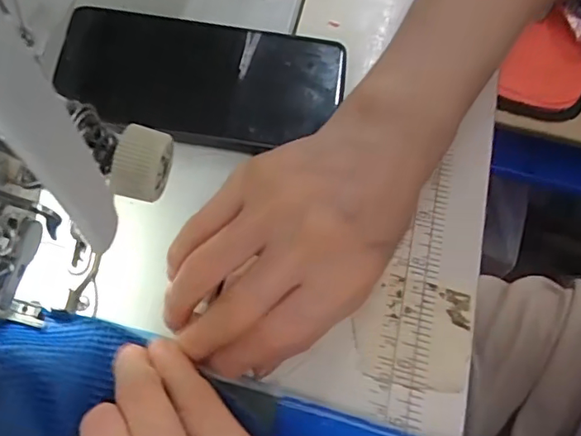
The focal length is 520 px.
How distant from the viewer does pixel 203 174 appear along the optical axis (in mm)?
275

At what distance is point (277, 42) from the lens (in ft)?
0.995

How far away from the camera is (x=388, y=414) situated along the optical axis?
9.61 inches

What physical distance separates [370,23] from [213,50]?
10.3 cm

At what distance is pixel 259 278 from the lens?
0.681 feet

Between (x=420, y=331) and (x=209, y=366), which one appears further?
(x=420, y=331)

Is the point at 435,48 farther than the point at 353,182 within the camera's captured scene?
Yes

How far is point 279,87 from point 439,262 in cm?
12.8

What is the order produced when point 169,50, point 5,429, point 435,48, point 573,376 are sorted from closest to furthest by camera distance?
point 5,429, point 435,48, point 169,50, point 573,376

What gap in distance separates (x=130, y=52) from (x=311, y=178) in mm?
151

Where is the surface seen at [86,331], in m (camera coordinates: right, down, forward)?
(-0.095, 0.053, 0.234)

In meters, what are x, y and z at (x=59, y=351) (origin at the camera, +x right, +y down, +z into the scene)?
(-0.104, 0.060, 0.224)

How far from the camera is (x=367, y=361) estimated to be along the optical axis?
0.252 m

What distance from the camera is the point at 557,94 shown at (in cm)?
64.4

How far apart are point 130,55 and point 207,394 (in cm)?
19.5

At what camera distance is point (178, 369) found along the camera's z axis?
0.704 feet

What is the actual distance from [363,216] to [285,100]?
0.359 feet

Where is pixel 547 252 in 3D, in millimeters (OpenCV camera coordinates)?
(408, 55, 896)

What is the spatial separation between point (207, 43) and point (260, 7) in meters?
0.056

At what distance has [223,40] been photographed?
29.9 centimetres

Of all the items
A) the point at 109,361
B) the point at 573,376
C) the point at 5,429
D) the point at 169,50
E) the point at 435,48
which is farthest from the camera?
the point at 573,376

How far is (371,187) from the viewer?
8.74 inches

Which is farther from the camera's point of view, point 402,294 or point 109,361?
point 402,294
